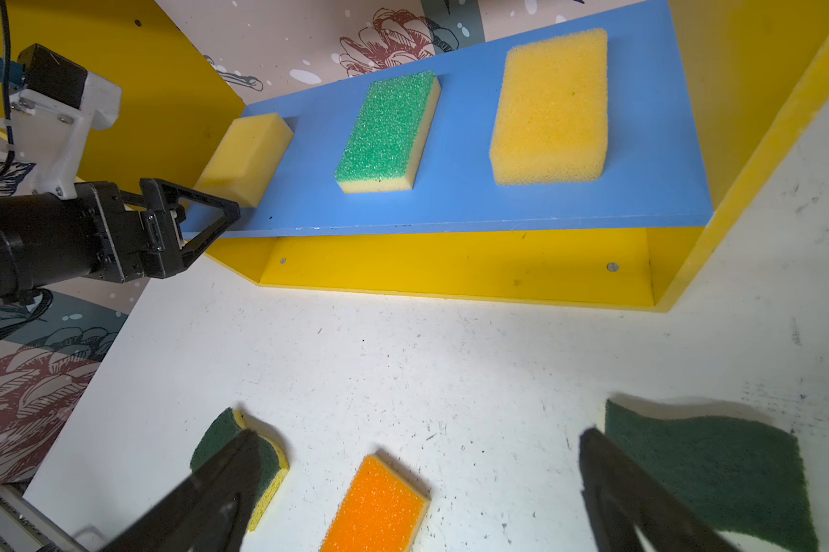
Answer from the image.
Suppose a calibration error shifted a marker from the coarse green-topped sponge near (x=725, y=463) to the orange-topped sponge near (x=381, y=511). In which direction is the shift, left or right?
left
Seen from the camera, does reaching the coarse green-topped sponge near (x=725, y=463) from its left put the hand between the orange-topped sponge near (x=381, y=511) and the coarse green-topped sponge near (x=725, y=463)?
yes
